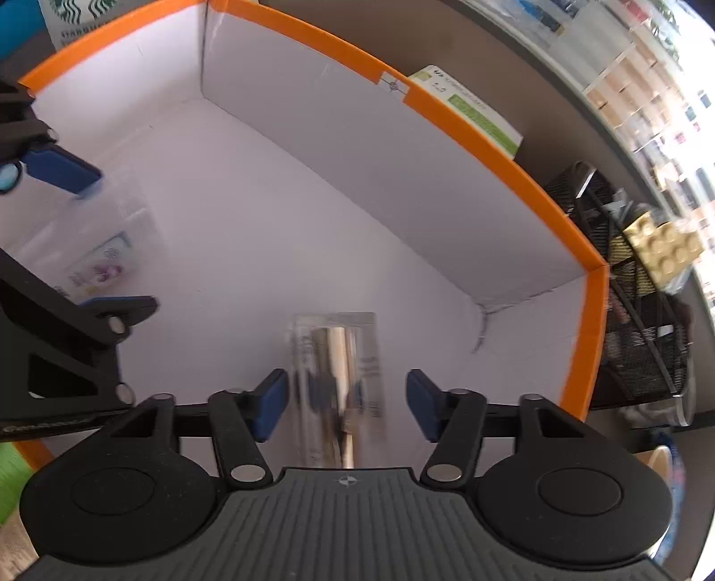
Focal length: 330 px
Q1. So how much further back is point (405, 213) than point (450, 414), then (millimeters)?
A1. about 103 mm

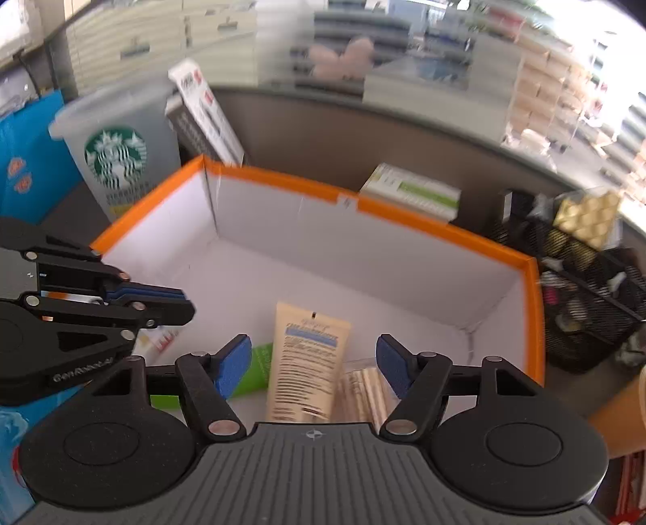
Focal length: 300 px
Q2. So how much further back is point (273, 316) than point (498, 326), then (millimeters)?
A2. about 70 mm

